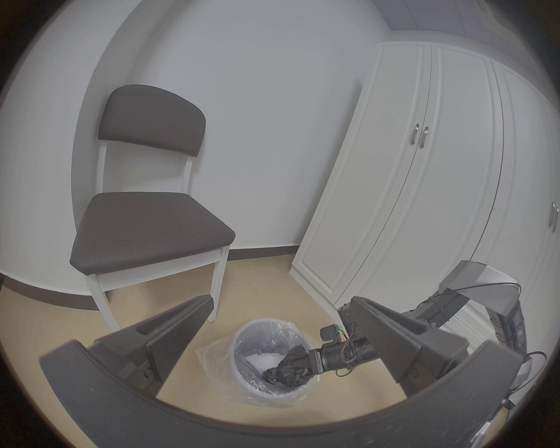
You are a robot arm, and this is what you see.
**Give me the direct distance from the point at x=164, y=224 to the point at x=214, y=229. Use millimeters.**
129 mm

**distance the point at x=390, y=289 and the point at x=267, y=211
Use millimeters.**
803 mm

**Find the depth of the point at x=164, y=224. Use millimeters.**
313 mm

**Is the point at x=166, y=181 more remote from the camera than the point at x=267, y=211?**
No

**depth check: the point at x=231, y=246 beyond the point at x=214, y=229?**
Yes

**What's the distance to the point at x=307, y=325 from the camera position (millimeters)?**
687 mm

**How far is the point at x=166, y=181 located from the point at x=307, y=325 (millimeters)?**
959 mm

